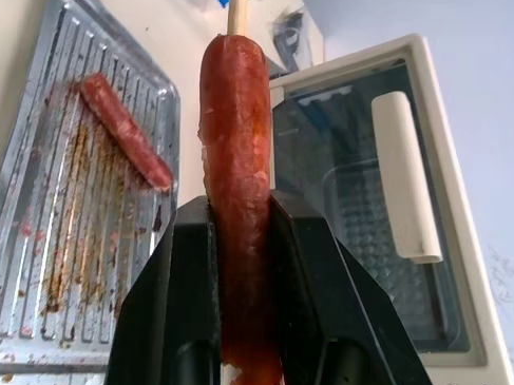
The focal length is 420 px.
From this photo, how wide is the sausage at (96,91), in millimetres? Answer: About 17 mm.
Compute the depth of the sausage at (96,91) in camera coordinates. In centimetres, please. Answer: About 24 cm.
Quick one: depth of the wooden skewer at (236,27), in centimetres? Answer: About 10 cm.
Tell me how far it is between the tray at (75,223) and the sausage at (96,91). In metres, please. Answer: About 0.08 m.
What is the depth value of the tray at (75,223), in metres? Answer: About 0.23 m.
